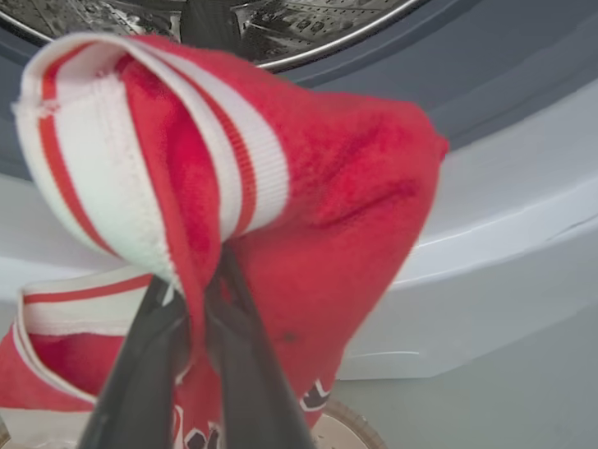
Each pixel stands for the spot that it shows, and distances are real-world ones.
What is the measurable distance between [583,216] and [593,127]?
0.051 meters

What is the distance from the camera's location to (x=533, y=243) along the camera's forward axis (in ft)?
0.767

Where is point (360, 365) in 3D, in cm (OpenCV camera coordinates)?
(5.2, 12.4, 37.5)

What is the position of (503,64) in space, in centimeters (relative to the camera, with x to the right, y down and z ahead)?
(7.9, -6.3, 17.7)

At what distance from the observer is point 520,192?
0.220 metres

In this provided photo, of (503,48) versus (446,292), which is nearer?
(503,48)

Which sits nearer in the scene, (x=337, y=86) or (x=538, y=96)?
(x=538, y=96)

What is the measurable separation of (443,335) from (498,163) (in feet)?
0.554

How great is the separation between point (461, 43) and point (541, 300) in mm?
181

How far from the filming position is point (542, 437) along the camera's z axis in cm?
53.0

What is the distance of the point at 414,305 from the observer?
0.270m

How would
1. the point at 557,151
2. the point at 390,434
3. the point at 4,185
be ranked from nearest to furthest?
the point at 4,185 → the point at 557,151 → the point at 390,434

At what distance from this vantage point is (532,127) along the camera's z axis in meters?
0.187

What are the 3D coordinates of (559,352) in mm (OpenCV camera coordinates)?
(342, 171, 614)

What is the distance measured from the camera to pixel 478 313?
0.298 meters

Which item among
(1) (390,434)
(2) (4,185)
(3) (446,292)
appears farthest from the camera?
(1) (390,434)

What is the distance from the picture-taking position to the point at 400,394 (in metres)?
0.506

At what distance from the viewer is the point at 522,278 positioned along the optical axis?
256mm

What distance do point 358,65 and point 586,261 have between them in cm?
16.2

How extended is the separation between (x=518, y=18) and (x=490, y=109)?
0.040m

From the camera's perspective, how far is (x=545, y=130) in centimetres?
18.9

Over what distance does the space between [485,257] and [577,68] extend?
0.354ft

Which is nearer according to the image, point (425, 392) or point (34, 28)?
point (34, 28)
